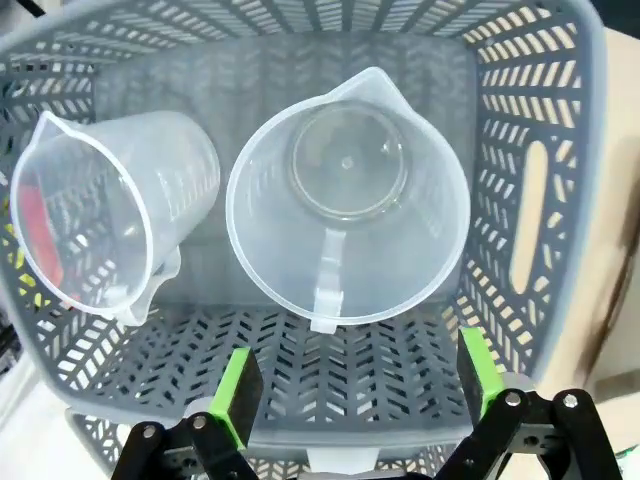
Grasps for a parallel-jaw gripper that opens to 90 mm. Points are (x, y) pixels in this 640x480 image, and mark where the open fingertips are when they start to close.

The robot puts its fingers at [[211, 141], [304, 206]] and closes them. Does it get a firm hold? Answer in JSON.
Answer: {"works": true}

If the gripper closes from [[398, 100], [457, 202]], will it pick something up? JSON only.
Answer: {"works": false, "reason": "finger_hits_object"}

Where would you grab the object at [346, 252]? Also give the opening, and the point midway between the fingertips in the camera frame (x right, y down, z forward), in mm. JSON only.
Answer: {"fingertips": [[377, 159], [476, 144]], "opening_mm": 46, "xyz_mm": [46, -41, 151]}

